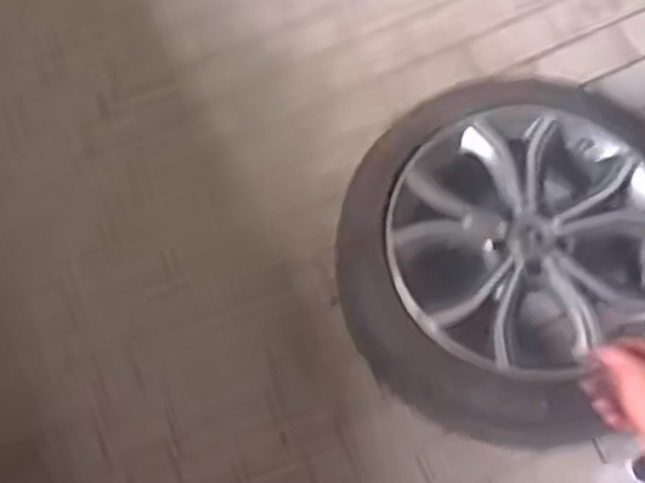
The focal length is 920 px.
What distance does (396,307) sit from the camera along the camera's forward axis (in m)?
1.550

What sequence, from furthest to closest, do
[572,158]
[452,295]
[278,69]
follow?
[278,69] → [572,158] → [452,295]

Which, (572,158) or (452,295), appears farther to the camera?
(572,158)

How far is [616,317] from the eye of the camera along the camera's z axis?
5.193ft

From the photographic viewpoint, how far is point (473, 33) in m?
2.018

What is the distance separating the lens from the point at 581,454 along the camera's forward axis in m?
1.654

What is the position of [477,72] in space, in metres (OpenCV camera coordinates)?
(0.337, -0.369, 2.009)

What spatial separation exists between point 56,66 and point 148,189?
1.193 feet

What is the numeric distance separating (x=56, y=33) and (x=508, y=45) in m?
1.000

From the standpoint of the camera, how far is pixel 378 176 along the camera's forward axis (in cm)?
159.7

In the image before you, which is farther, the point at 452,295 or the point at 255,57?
the point at 255,57

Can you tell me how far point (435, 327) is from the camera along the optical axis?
1.532 m

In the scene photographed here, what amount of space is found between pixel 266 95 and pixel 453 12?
458 mm

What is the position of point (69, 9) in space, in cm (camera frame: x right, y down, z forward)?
(-55.8, -51.4, 199.2)

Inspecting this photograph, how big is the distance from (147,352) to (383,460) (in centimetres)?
48.2

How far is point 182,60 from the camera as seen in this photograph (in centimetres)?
196.7

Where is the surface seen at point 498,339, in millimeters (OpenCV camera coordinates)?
(289, 160, 1543)

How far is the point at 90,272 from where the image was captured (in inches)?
72.76

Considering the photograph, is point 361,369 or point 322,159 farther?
point 322,159

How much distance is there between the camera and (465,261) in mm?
1591

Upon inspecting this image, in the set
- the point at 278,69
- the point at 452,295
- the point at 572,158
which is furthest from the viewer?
the point at 278,69

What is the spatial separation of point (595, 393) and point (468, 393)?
0.682 metres

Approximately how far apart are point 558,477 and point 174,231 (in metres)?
0.862
